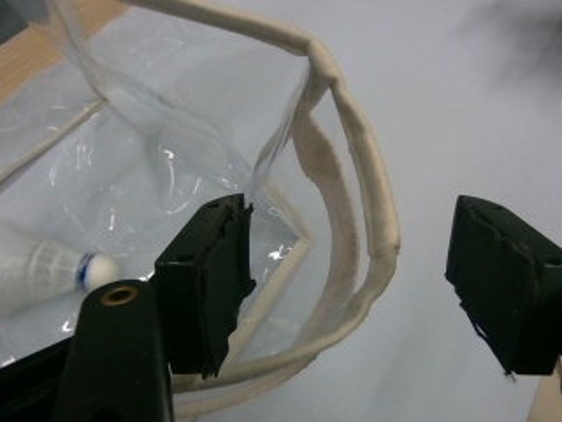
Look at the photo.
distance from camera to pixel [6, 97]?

approx. 14.5 inches

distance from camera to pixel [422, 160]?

approx. 13.0 inches

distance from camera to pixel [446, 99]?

approx. 14.3 inches

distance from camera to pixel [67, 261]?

approx. 11.7 inches

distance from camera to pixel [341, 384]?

approx. 10.0 inches

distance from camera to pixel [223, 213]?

approx. 3.6 inches

